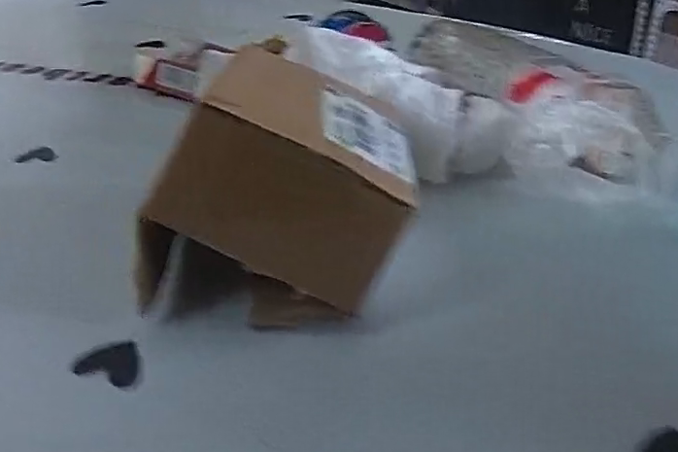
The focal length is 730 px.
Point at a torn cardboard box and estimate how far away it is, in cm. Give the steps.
Location: (287, 170)
Edge pixels: (168, 158), (380, 268)
Size in pixels = √((380 − 168)² + (268 − 158)²) = 239 px
Actual size ≈ 8.4 cm
Depth = focal length × actual size / size in pixels = 730 × 8.4 / 239 = 25.7 cm
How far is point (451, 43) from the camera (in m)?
0.473
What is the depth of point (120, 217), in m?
0.349
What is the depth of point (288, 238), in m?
0.254
